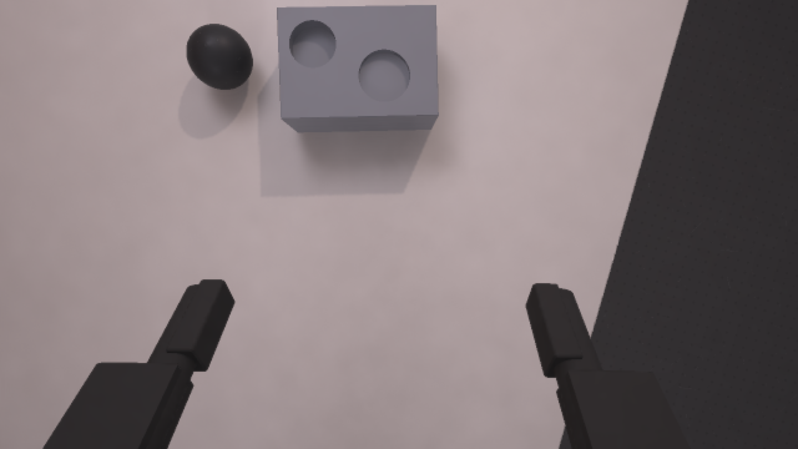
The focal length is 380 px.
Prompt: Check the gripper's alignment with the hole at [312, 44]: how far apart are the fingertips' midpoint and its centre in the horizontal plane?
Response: 13.6 centimetres

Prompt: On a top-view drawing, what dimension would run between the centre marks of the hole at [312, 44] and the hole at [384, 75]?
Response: 4.7 centimetres

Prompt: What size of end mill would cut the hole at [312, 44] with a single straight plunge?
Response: 2.8 centimetres

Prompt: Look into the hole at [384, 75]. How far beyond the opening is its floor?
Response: 0.5 centimetres

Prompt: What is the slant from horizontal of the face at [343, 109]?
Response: 0 degrees

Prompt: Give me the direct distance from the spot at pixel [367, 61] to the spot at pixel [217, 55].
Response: 9.1 centimetres

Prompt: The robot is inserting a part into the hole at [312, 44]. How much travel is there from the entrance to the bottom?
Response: 0.9 centimetres

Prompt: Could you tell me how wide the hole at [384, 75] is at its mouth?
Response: 3.1 centimetres

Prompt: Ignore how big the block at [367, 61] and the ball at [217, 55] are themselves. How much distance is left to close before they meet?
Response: 2.4 centimetres

